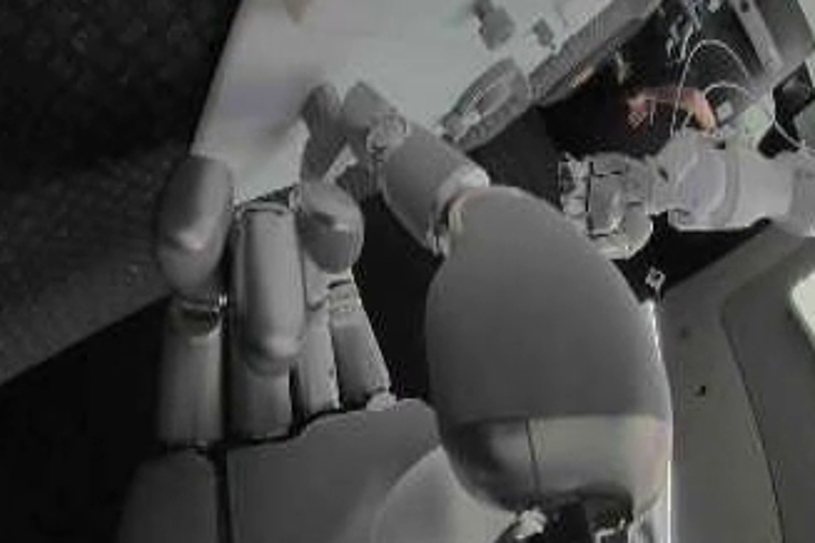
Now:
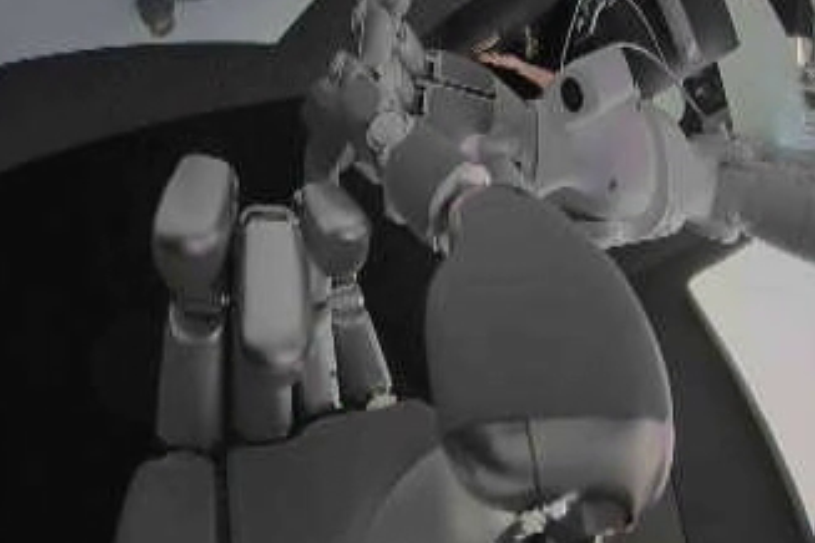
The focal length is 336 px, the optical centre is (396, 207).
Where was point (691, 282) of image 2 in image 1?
[793, 291]
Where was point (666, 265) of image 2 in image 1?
[768, 275]
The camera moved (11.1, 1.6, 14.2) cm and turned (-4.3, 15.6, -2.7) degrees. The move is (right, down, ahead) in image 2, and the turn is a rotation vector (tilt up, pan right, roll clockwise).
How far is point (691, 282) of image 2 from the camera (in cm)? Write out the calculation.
In image 1: (793, 291)
Lens distortion: too large to triangulate
Estimated depth ~ 172.8 cm
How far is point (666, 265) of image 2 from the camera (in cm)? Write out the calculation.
In image 1: (768, 275)
Lens distortion: too large to triangulate
Estimated depth ~ 195.3 cm
